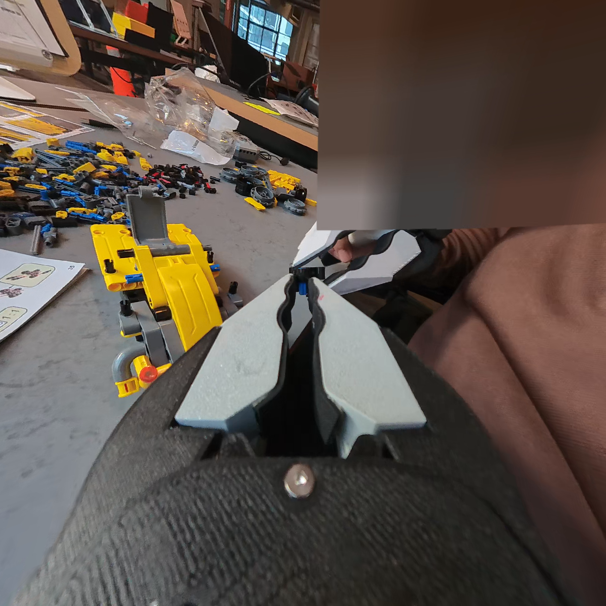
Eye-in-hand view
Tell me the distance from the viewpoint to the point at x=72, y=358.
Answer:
14.8 cm
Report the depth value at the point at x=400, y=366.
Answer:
7.9 cm
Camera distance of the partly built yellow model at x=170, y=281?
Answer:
14.7 cm
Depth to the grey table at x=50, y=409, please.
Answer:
12.7 cm
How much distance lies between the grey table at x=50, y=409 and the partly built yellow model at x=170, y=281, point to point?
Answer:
8.5 cm
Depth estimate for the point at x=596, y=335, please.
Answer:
13.3 cm
